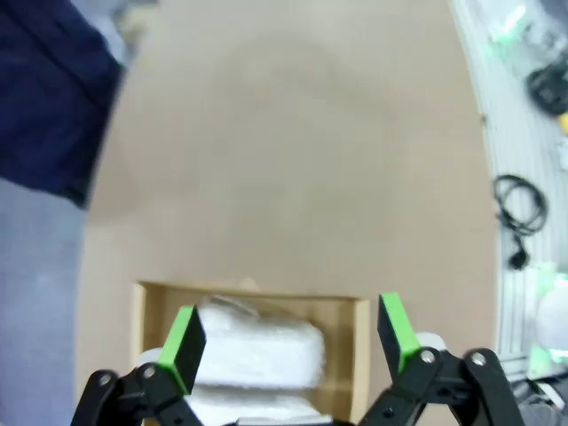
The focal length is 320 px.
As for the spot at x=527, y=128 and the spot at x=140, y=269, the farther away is the spot at x=527, y=128.
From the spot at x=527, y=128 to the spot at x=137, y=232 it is 82.7 cm.
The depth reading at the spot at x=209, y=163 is 43.1 cm.
